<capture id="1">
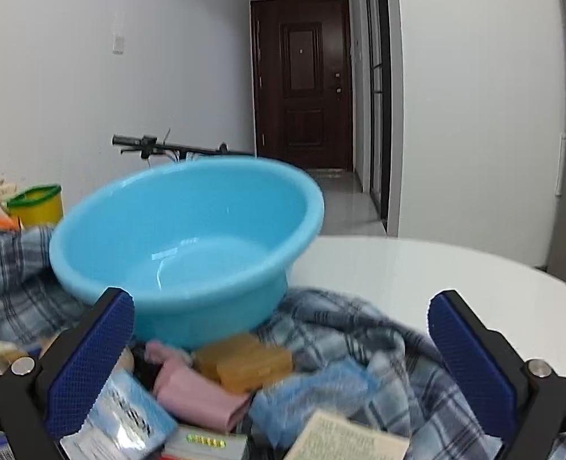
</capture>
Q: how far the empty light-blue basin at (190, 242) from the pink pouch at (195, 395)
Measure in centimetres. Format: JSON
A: {"estimate_cm": 30.2}
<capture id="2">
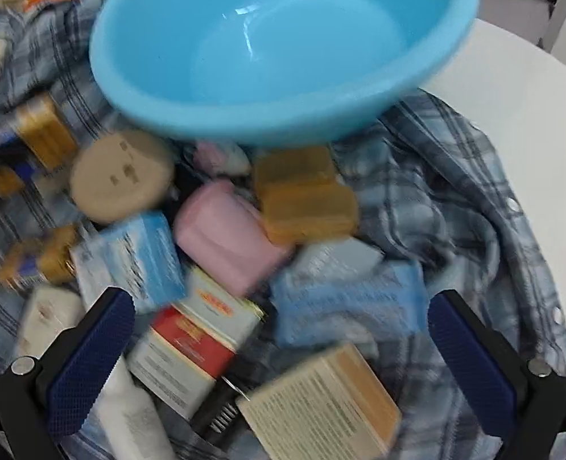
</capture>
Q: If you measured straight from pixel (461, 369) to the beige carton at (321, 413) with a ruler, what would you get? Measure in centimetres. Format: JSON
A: {"estimate_cm": 8.4}
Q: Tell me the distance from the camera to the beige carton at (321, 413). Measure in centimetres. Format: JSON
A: {"estimate_cm": 14.8}
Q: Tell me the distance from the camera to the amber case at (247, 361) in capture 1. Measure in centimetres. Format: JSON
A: {"estimate_cm": 28.0}
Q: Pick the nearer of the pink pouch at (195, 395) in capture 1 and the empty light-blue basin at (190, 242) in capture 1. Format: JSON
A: {"estimate": "pink pouch"}
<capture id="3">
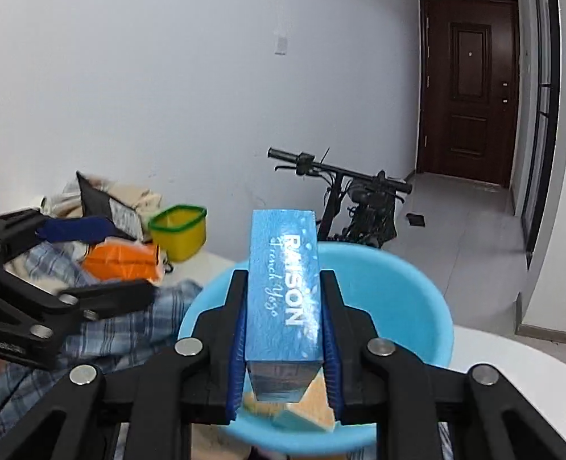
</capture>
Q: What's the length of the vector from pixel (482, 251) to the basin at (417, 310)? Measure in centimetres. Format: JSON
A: {"estimate_cm": 226.6}
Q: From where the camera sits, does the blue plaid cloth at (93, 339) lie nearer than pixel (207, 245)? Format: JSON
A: {"estimate": true}
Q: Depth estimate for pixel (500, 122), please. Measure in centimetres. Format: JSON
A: {"estimate_cm": 328.6}
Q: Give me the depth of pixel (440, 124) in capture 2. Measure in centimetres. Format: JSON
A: {"estimate_cm": 26.6}
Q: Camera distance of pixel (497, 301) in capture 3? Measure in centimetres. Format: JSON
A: {"estimate_cm": 172.8}
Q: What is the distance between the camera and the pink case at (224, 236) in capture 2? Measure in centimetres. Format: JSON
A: {"estimate_cm": 21.8}
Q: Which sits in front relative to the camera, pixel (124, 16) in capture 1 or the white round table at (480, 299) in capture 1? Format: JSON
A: {"estimate": "white round table at (480, 299) in capture 1"}
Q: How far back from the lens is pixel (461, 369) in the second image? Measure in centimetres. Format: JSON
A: {"estimate_cm": 8.5}
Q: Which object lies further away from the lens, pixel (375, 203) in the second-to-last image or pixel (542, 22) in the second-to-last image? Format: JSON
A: {"estimate": "pixel (542, 22) in the second-to-last image"}
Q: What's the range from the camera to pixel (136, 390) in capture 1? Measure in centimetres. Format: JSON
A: {"estimate_cm": 20.6}
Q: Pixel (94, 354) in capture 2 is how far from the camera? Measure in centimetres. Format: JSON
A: {"estimate_cm": 8.2}
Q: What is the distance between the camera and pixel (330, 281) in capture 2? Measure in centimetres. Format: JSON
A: {"estimate_cm": 18.3}
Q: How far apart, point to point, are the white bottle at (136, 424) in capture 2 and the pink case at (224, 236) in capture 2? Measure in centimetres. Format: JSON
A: {"estimate_cm": 13.5}
